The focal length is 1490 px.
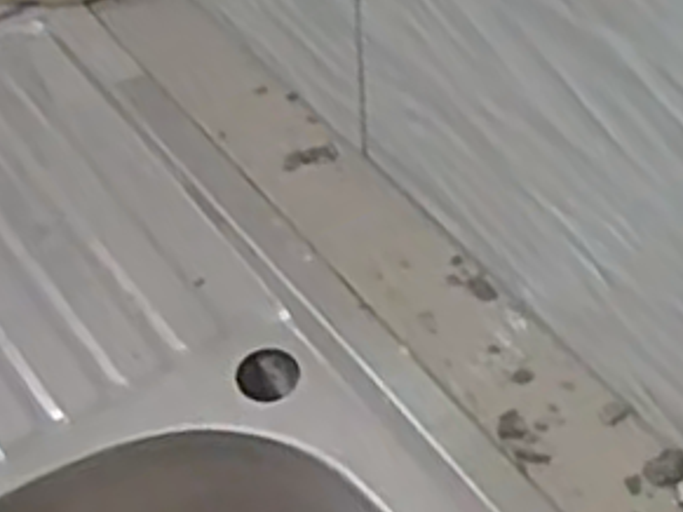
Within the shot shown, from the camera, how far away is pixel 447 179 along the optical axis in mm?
776

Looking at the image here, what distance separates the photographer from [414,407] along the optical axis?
0.713 m

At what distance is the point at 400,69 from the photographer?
782mm

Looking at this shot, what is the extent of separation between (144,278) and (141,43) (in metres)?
0.227

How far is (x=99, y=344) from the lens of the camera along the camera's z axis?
0.767 m

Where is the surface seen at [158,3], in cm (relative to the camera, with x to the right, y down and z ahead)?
(-11.8, -16.4, 97.6)

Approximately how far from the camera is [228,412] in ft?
2.433

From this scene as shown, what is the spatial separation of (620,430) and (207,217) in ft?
0.877

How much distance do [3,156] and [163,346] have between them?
19.8cm

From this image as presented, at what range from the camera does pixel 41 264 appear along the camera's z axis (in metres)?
0.806

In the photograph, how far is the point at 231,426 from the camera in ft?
2.418

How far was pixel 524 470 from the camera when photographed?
683 mm

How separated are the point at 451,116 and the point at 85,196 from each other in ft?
0.739

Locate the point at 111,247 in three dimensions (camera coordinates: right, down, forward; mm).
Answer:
(-123, -4, 807)

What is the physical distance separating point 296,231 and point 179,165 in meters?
0.096

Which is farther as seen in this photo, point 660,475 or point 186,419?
point 186,419

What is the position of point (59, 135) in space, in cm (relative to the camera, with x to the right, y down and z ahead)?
(-16.8, -7.2, 90.0)

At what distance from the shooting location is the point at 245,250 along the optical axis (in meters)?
0.807

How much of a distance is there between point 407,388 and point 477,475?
0.061 metres
